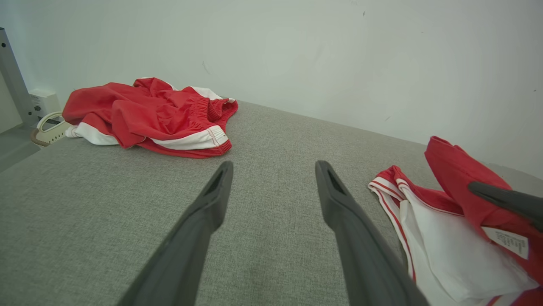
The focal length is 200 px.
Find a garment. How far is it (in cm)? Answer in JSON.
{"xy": [151, 116], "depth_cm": 24.8}
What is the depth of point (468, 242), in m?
0.191
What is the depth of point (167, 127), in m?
0.273
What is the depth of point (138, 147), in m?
0.254
